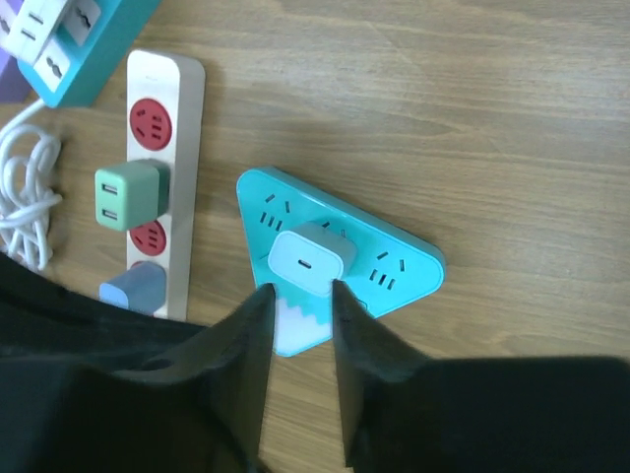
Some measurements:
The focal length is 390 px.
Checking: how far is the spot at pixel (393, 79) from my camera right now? around 239 mm
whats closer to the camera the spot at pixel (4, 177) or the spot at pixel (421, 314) the spot at pixel (421, 314)
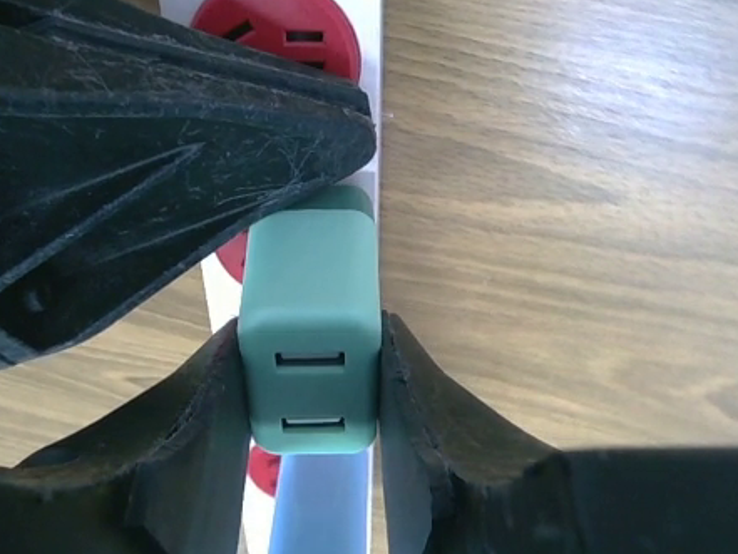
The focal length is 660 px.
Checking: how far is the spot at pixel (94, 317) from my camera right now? around 128 mm
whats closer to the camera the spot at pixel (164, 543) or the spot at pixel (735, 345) the spot at pixel (164, 543)
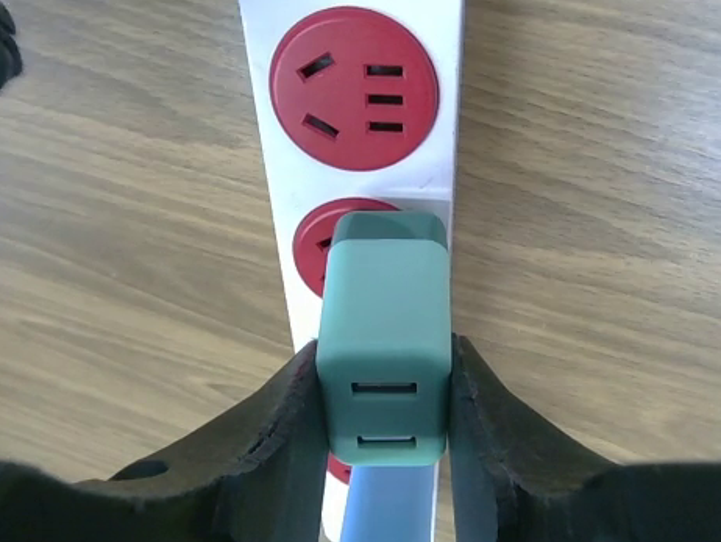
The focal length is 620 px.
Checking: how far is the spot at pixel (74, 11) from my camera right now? around 185 mm
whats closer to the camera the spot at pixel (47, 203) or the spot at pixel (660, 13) the spot at pixel (660, 13)
